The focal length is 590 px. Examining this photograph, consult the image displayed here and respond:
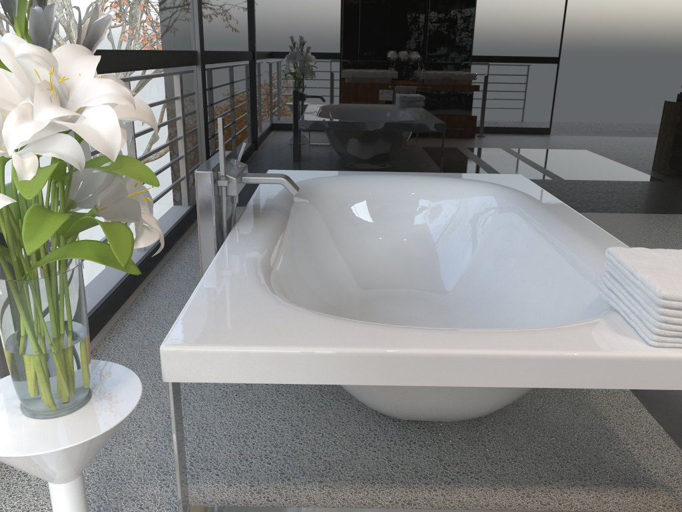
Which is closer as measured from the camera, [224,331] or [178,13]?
[224,331]

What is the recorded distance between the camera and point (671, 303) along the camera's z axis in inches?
48.3

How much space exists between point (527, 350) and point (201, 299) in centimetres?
78

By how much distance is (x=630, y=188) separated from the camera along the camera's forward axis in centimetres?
430

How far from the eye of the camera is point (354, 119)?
4.14 m

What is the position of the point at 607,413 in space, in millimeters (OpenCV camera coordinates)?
(861, 528, 1907)

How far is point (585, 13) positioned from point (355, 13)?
1527 millimetres

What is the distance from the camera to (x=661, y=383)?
4.11 feet

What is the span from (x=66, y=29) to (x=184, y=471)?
35.7 ft

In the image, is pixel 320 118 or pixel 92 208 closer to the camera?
pixel 92 208

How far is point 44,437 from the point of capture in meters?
0.98

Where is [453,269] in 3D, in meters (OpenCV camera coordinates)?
(0.53, 0.09, 2.78)

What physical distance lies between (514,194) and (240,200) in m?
2.25

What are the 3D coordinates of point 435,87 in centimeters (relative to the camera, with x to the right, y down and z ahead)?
(65, -112, 408)

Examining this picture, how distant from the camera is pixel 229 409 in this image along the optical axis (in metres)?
1.89

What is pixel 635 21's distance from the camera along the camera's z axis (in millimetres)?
3944

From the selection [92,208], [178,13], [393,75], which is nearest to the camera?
[92,208]

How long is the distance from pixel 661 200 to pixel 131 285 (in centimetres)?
372

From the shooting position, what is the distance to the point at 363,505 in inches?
59.0

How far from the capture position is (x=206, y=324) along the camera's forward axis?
1.33 metres

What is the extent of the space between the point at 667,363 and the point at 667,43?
354 centimetres

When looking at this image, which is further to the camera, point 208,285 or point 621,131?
point 621,131

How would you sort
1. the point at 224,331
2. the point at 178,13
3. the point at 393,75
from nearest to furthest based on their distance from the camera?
the point at 224,331 < the point at 393,75 < the point at 178,13
